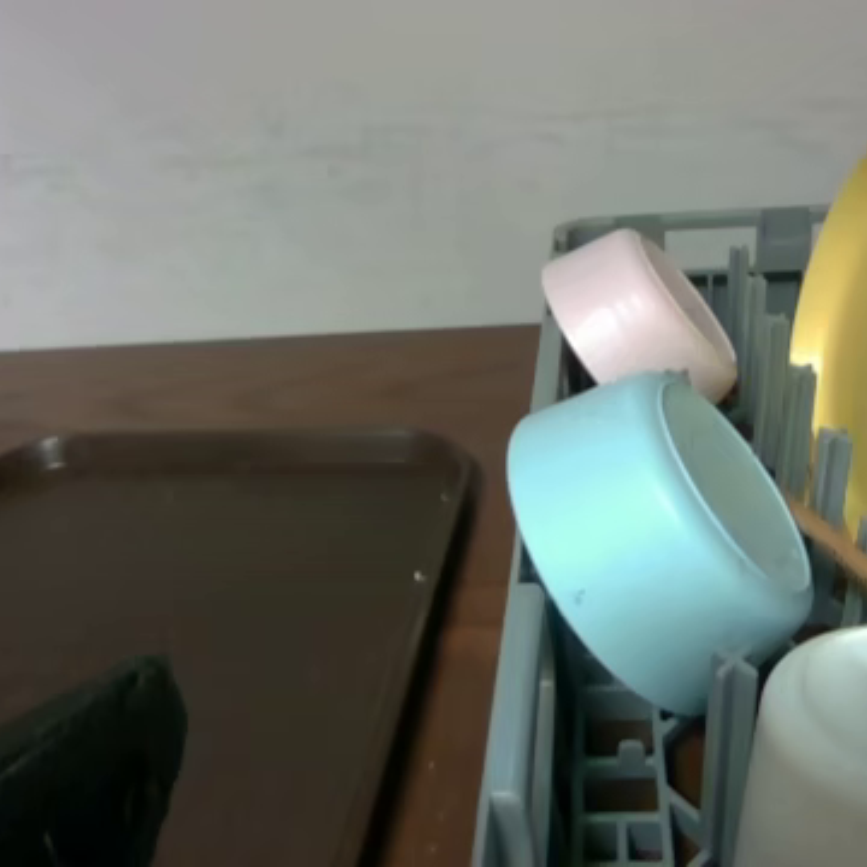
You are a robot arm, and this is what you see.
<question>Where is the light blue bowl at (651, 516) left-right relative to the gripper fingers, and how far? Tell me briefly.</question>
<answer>2.8 centimeters to the right, approximately.</answer>
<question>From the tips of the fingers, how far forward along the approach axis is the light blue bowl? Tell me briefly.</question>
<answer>I'd say 12.0 centimeters.</answer>
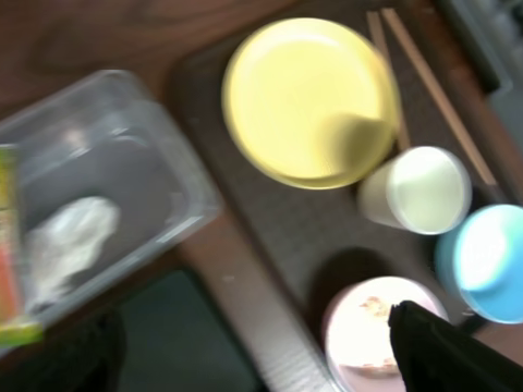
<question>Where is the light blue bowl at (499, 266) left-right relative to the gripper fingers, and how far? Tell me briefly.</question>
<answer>27.8 centimeters to the right, approximately.</answer>
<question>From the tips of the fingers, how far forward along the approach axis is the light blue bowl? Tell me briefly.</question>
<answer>I'd say 25.2 centimeters.</answer>
